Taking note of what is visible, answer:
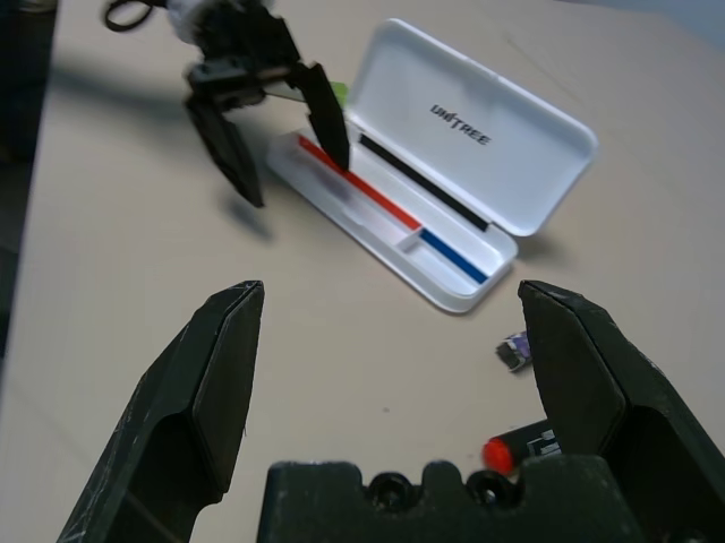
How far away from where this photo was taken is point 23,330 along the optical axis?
0.22 metres

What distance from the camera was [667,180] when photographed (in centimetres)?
50.4

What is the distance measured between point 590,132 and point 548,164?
0.03 m

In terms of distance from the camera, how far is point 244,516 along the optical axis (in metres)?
0.19

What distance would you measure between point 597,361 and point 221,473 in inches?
3.00

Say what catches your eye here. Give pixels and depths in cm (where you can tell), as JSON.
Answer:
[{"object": "blue pen", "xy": [453, 255], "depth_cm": 32.2}, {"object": "red pen", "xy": [356, 186], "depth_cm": 34.2}, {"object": "light green highlighter", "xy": [343, 93]}, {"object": "black pen", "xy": [425, 181], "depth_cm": 34.0}]

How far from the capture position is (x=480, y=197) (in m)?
0.32

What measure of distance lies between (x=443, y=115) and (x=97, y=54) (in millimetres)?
315

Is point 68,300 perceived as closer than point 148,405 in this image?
No

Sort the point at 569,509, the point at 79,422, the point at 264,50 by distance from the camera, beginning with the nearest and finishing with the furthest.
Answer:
the point at 569,509 < the point at 79,422 < the point at 264,50

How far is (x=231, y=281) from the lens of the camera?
10.61 inches

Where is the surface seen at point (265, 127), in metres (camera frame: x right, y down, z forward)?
(-0.078, -0.123, 0.382)

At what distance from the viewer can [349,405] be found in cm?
23.6

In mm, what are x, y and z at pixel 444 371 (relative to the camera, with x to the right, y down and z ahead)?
(52, 60, 266)

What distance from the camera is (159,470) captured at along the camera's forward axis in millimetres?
71

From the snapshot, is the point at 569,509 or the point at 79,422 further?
the point at 79,422

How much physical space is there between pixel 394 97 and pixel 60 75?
0.899ft

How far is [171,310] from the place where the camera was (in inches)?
9.80
